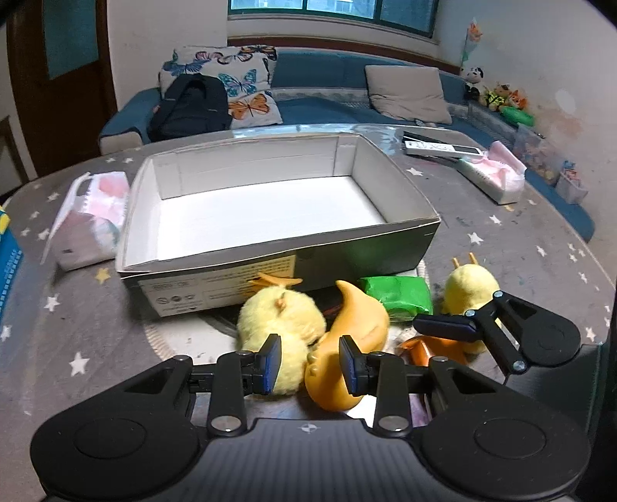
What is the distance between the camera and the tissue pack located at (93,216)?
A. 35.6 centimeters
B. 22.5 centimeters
B
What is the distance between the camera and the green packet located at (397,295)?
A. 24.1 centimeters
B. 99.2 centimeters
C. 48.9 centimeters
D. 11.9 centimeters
A
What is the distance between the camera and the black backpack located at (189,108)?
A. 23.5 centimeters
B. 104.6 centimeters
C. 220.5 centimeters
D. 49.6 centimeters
B
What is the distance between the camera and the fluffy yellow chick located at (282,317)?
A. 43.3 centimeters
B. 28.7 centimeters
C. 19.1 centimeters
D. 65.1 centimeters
C
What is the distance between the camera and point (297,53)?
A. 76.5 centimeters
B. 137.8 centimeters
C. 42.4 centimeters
B
